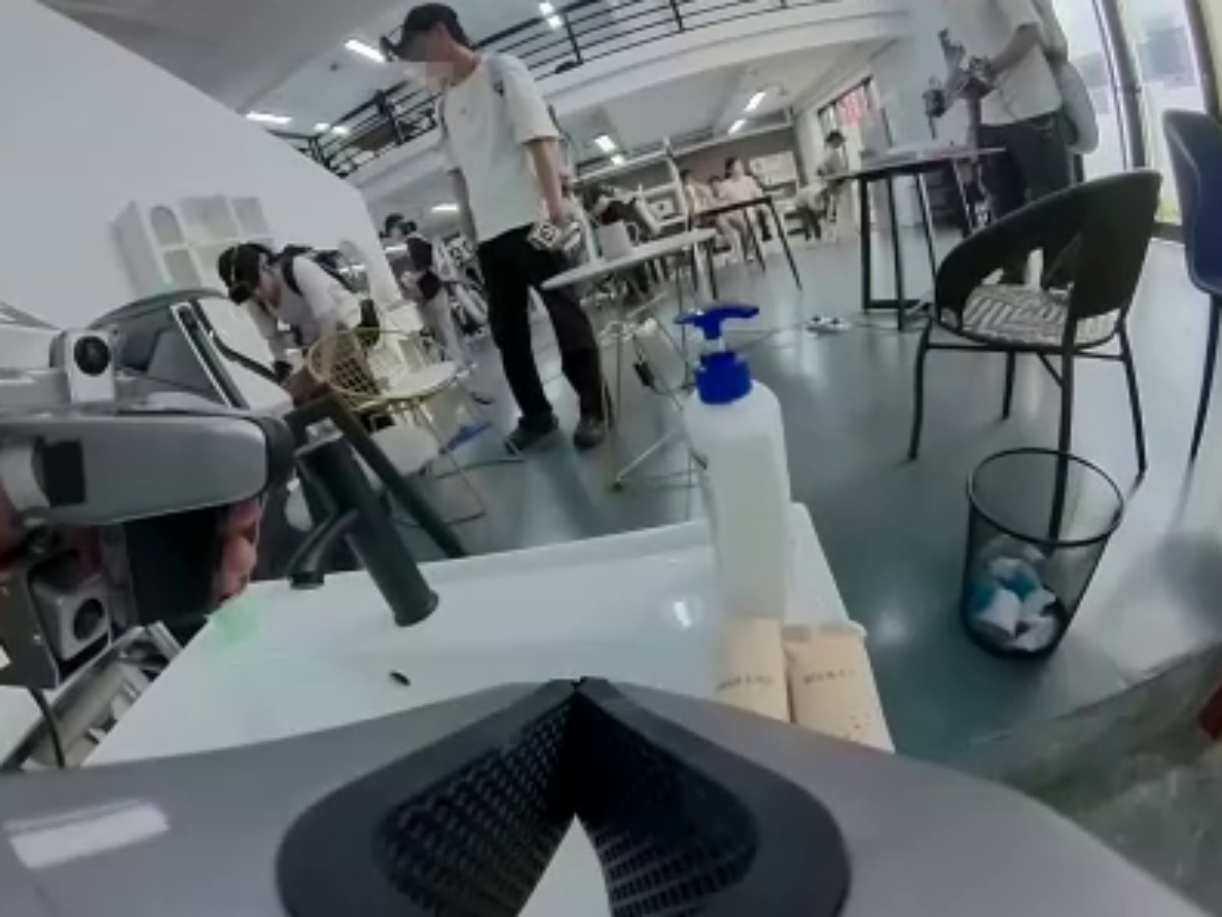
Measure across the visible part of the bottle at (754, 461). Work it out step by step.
Actual size ≈ 4.1 cm
Edge pixels: (708, 469), (784, 457)
Apparent size = √((784 - 708)² + (469 - 457)²) = 77 px
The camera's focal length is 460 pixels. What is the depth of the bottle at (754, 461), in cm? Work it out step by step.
Depth = focal length × actual size / apparent size = 460 × 4.1 / 77 = 24.5 cm
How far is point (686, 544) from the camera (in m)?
0.37
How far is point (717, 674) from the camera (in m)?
0.25
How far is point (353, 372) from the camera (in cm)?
172.6
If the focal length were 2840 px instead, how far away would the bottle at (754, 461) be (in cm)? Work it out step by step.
Depth = focal length × actual size / apparent size = 2840 × 4.1 / 77 = 151.2 cm
